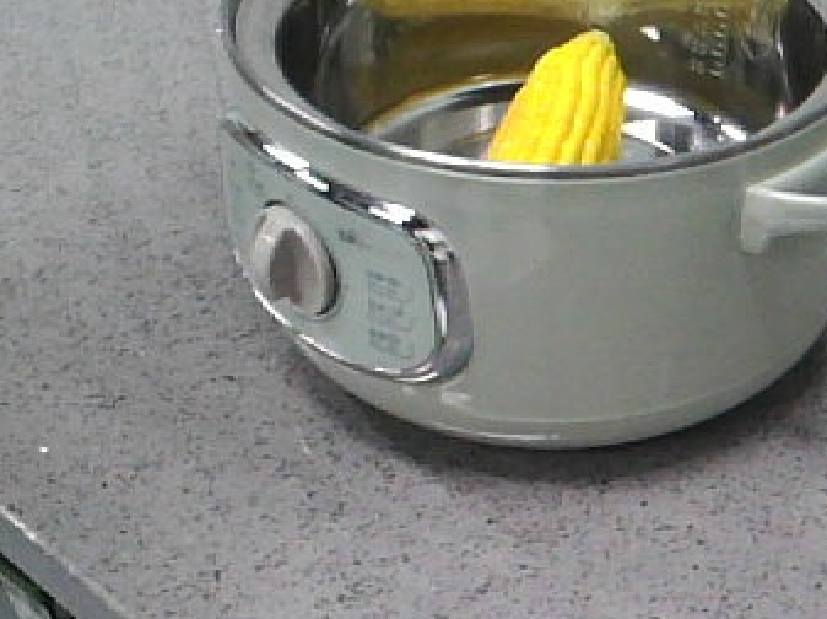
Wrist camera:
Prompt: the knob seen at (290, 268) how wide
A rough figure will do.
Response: Roughly 3 cm.

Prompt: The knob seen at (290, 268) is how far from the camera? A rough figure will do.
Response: Roughly 40 cm.

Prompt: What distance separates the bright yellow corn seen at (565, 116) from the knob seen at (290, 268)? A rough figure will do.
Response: Roughly 13 cm.

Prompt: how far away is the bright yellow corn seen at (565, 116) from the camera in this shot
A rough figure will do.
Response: Roughly 47 cm.

